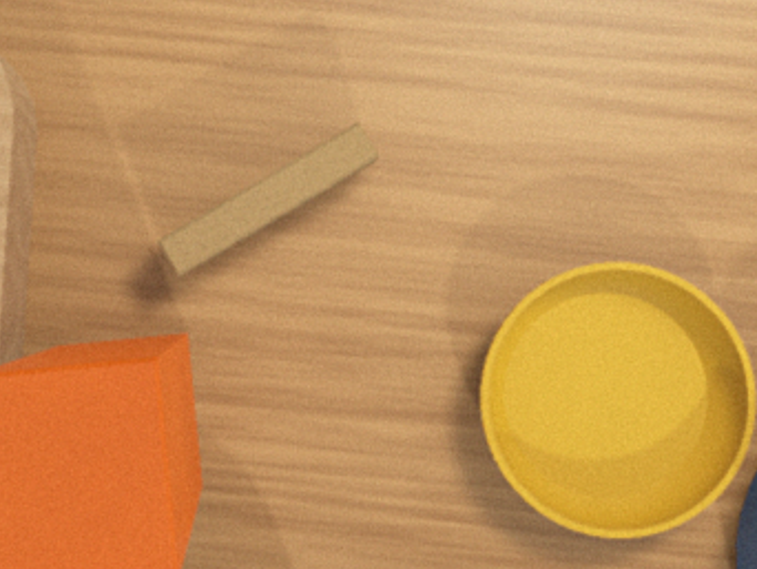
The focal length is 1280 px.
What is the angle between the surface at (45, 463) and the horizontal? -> 0°.
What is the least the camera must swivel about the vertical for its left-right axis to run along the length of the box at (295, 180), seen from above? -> 31°.
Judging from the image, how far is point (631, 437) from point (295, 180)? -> 0.11 metres.
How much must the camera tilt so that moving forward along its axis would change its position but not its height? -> 85°.
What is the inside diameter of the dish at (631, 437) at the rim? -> 0.06 metres.
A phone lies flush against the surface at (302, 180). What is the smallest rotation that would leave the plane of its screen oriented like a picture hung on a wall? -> 90°.
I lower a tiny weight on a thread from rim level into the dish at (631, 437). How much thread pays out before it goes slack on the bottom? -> 0.01 metres.
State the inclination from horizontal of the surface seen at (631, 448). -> 0°.
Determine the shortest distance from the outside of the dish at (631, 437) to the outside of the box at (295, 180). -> 0.05 metres.
